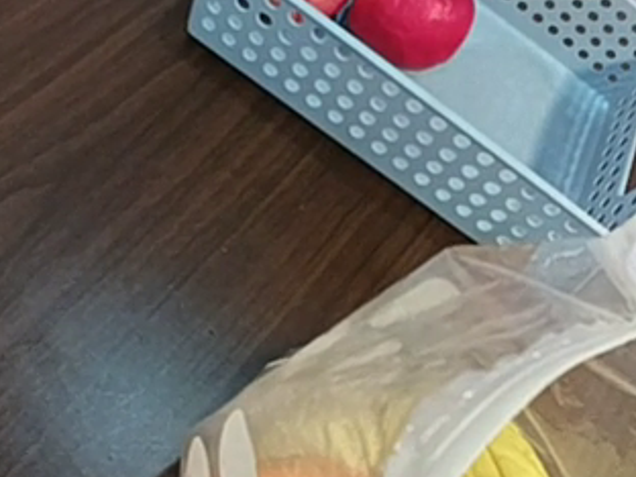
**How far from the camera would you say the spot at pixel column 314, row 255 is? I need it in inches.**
About 14.3 in

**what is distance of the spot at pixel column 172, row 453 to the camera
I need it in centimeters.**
About 29.8 cm

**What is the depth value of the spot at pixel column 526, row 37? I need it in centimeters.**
About 49.3 cm

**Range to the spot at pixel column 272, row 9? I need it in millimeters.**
About 335 mm

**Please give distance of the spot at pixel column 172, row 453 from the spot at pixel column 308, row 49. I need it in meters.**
About 0.210 m

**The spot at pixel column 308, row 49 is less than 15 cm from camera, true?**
No

